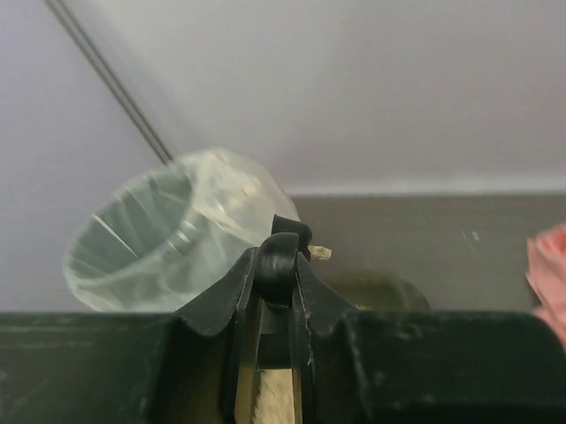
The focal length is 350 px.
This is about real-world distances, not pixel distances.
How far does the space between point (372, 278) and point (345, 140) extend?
34.3cm

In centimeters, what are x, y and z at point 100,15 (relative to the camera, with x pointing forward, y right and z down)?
(72.8, -37.7, -42.6)

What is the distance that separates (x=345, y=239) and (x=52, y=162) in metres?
0.638

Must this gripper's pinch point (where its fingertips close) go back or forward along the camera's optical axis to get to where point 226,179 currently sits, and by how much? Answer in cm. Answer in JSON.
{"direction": "forward", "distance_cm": 23.2}

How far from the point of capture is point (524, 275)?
18.85 inches

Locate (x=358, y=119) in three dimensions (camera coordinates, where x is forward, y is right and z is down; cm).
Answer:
(64.8, 15.0, -18.0)

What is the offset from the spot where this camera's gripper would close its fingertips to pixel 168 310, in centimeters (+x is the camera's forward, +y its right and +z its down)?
(26.0, -12.8, 9.4)

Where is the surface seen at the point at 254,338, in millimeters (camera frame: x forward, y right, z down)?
(107, -7, 38)

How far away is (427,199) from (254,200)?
0.422m

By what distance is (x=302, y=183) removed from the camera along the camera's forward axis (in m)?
0.833

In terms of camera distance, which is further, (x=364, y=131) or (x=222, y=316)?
(x=364, y=131)

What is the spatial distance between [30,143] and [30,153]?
2.0cm

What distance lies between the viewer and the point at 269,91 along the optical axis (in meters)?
0.687

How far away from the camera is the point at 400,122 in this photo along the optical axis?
2.024ft

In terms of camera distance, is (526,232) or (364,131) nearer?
(526,232)

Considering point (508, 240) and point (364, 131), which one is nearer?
point (508, 240)

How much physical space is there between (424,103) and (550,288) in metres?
0.327

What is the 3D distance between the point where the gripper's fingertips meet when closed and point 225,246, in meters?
0.237

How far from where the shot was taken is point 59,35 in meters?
0.745

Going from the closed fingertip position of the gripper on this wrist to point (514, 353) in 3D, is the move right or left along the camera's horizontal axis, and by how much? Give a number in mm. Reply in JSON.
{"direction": "right", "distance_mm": 24}

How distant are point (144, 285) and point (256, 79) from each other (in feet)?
1.517

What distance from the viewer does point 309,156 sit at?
0.765 metres

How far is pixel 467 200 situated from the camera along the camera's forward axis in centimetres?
61.4

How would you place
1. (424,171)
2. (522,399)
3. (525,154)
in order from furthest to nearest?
(424,171) > (525,154) > (522,399)

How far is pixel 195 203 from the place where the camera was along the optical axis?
1.329 ft

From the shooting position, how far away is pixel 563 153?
0.536 metres

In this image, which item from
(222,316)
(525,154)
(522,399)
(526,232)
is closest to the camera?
(522,399)
